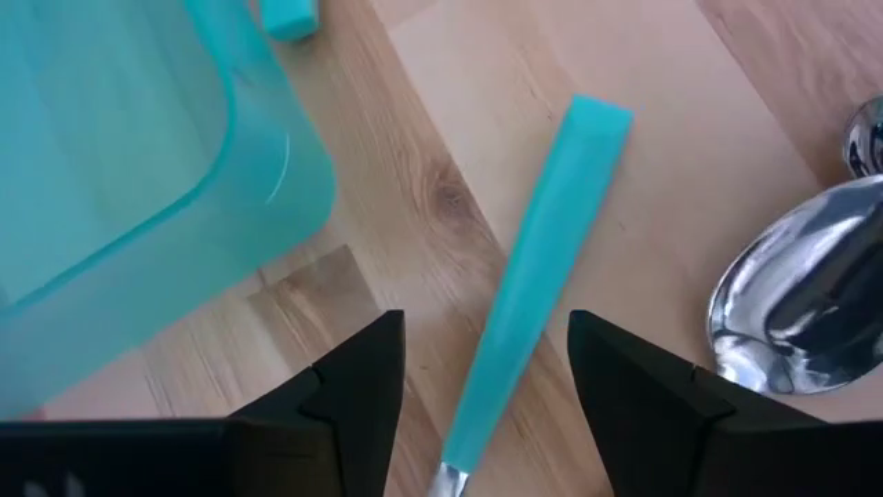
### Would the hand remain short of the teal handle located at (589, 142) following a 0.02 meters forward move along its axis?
yes

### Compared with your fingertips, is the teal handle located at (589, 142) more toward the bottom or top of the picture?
top

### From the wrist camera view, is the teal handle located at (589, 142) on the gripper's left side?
no

